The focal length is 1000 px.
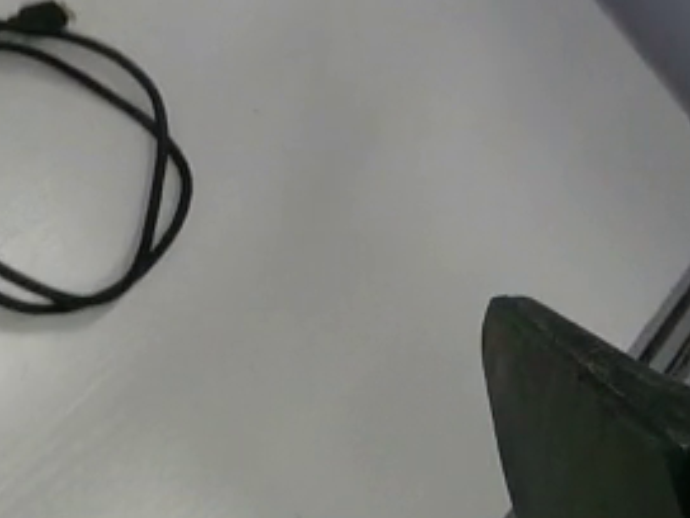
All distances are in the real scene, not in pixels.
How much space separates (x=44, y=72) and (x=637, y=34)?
1.527 ft

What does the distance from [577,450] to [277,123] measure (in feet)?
1.36

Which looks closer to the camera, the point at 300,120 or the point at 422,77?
the point at 300,120

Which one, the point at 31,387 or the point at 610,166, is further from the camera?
the point at 610,166

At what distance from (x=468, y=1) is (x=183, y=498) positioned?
1.169 feet

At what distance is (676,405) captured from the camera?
0.10 meters

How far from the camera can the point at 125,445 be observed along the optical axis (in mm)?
419

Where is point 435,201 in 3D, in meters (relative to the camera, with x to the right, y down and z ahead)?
(0.048, -0.032, 0.553)

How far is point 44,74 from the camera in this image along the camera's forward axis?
0.45 m

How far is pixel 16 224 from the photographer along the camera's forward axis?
0.42 metres

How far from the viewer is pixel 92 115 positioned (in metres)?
0.46

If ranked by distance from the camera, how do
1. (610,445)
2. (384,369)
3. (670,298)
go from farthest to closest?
(670,298) > (384,369) > (610,445)

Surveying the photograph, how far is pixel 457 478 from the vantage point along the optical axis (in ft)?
1.66

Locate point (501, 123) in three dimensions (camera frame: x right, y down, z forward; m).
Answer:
(0.092, -0.082, 0.600)

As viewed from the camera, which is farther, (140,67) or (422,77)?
(422,77)

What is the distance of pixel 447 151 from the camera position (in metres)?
0.57

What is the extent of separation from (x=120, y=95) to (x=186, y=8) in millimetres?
70

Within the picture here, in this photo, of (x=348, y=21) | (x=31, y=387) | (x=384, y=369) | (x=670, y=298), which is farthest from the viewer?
(x=670, y=298)

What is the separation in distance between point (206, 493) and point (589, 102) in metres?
0.37

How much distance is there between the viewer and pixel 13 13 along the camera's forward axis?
0.45 m

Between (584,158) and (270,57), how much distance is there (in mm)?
220

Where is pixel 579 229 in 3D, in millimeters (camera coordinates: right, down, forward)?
(139, -18, 607)

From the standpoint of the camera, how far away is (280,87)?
52.1 centimetres
